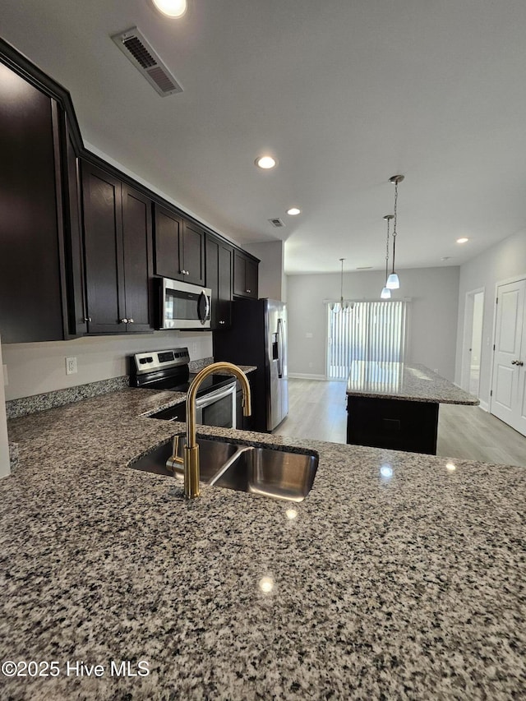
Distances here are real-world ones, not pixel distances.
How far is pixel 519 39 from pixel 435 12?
1.52 ft

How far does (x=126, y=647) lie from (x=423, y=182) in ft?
10.7

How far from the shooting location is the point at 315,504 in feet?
2.56

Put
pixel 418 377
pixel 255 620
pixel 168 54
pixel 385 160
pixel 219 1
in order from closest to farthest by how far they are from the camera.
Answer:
pixel 255 620 < pixel 219 1 < pixel 168 54 < pixel 385 160 < pixel 418 377

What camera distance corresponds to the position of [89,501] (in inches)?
31.8

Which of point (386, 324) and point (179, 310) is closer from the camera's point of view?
point (179, 310)

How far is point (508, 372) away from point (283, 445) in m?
4.48

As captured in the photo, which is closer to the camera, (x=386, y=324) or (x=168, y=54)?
(x=168, y=54)

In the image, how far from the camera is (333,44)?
4.37ft

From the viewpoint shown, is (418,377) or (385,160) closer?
(385,160)

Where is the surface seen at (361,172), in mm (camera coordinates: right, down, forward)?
(784, -1424, 2381)

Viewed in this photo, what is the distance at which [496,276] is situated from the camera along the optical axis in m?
4.58

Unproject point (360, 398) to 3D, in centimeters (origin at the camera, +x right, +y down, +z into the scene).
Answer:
(72, 36, 220)

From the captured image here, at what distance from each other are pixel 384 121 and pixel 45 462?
2447 millimetres

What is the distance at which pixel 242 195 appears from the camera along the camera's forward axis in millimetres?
2789

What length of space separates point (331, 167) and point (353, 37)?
1017mm

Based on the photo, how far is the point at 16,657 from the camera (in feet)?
1.41

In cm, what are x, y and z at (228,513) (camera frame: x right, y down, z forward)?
(-9, 41, 76)

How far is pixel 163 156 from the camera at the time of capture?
2.17 metres

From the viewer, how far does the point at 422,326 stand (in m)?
6.52

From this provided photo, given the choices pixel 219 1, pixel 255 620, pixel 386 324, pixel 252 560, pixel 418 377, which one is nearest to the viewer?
pixel 255 620

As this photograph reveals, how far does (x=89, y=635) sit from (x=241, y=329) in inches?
129

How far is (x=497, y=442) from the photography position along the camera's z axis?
3.60m
